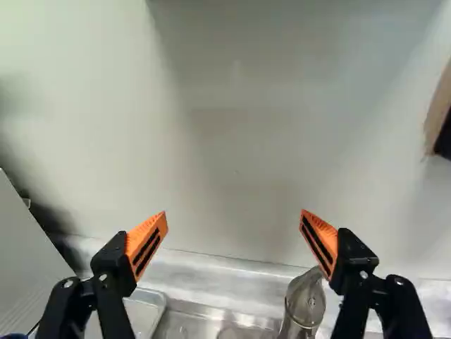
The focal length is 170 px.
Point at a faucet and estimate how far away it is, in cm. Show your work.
Location: (304, 304)
Opposite edges: (285, 299), (325, 307)
Apparent span = √((325 − 285)² + (307 − 299)²) = 41 px
Actual span ≈ 4.7 cm
Depth = focal length × actual span / apparent span = 170 × 4.7 / 41 = 19.5 cm
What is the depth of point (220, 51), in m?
0.196
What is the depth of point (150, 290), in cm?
37.3
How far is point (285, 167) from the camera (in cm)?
24.6
